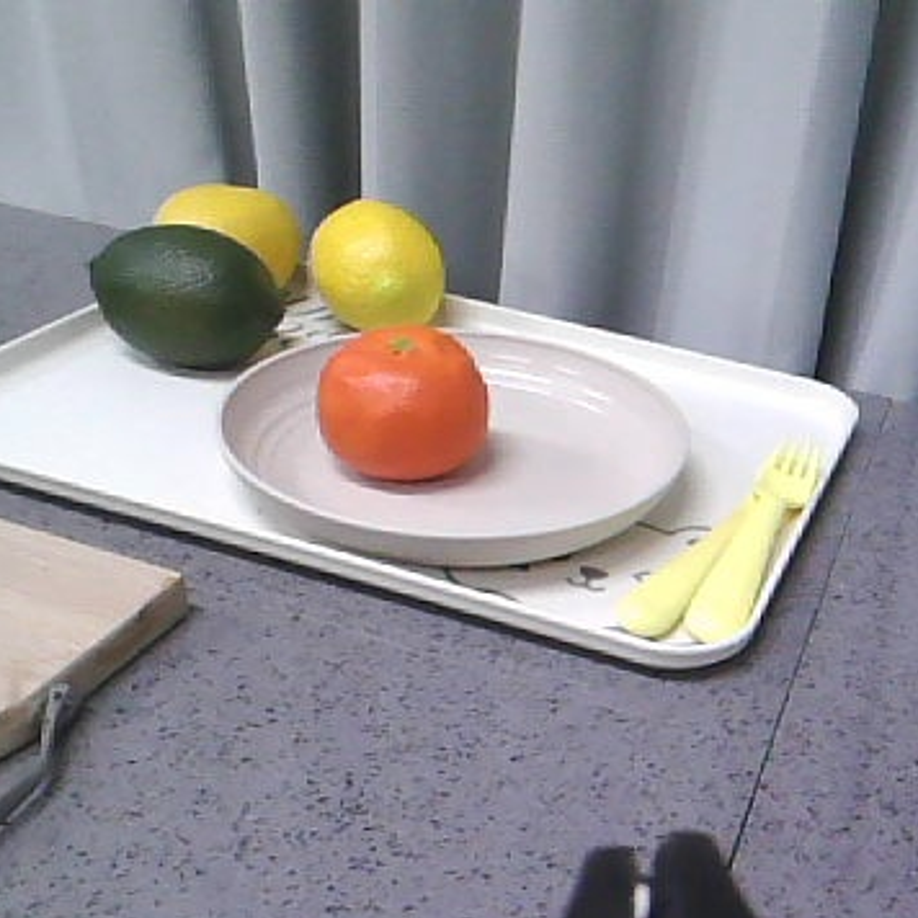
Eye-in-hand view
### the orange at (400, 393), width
~6.8 cm.

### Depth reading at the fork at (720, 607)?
~47.1 cm.

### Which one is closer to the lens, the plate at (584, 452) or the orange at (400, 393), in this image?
The orange.

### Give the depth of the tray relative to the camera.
~56.8 cm.

